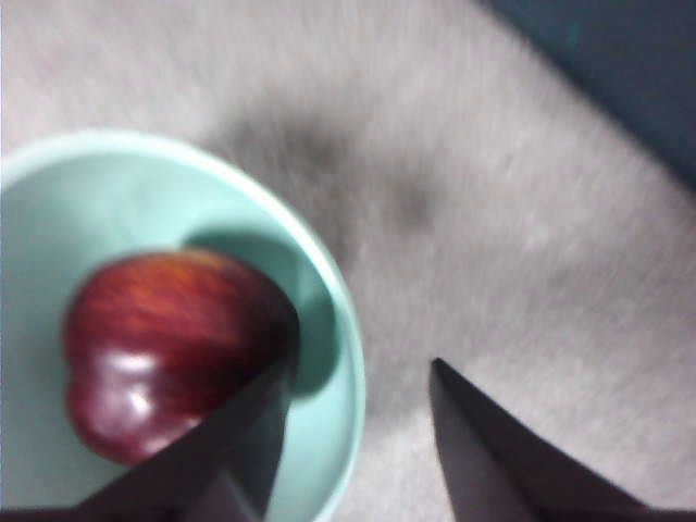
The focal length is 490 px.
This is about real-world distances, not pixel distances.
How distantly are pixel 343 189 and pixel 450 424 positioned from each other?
0.086m

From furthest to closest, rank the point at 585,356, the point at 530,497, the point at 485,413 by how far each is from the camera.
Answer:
1. the point at 585,356
2. the point at 485,413
3. the point at 530,497

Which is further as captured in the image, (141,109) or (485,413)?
(141,109)

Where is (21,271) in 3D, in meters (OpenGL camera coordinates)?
(-0.092, -0.003, -0.135)

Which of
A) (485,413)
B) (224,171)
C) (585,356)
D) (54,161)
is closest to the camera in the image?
(485,413)

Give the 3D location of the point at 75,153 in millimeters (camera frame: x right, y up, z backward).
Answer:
(-64, 24, -113)

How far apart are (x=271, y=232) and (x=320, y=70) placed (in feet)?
0.180

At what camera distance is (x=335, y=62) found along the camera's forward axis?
15.6 centimetres

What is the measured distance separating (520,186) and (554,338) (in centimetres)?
4.9

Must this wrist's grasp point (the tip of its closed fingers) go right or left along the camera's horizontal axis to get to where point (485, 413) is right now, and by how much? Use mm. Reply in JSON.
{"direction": "right", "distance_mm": 23}

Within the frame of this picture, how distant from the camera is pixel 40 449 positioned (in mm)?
144

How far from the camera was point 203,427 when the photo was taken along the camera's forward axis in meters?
0.088

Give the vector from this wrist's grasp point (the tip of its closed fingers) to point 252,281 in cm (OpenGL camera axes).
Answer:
(-2.9, 2.4, -1.1)

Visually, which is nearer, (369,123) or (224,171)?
(224,171)

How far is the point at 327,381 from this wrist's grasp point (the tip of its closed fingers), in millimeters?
27

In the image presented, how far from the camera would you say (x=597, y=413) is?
15.7 cm

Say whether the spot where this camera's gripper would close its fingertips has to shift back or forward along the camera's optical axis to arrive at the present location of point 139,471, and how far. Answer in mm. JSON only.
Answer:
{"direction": "back", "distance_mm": 48}

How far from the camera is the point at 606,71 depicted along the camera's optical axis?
0.455 feet

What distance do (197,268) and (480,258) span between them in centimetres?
8.6

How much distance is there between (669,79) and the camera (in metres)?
0.137

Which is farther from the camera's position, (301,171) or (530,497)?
(301,171)

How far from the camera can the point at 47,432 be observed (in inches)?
5.78

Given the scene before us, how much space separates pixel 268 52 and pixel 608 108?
10.5cm

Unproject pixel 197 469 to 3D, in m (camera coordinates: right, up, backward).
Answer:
(-0.024, -0.032, -0.076)

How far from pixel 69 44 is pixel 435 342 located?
16.2cm

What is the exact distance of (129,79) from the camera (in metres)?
0.168

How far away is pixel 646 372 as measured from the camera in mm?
153
